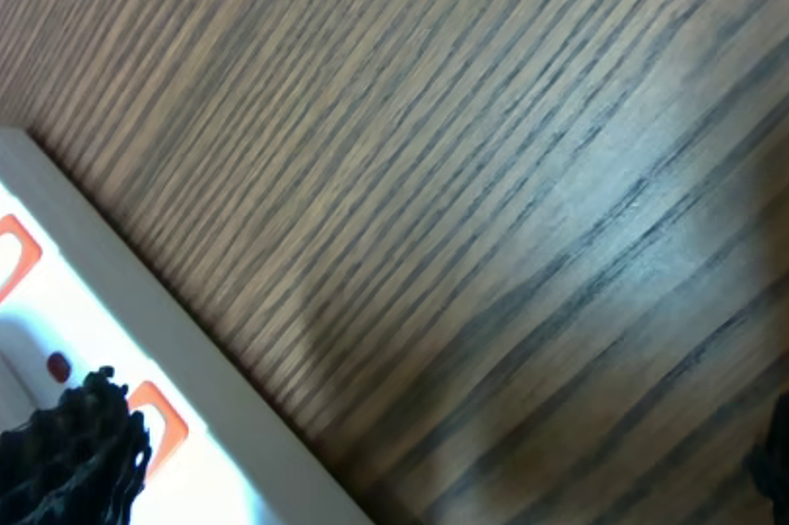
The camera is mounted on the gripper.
<question>Robot, is the red-rimmed switch at pixel (4,257) under 5 centimeters from your finger tips? Write 1 for yes and 0 for no.</question>
<answer>0</answer>
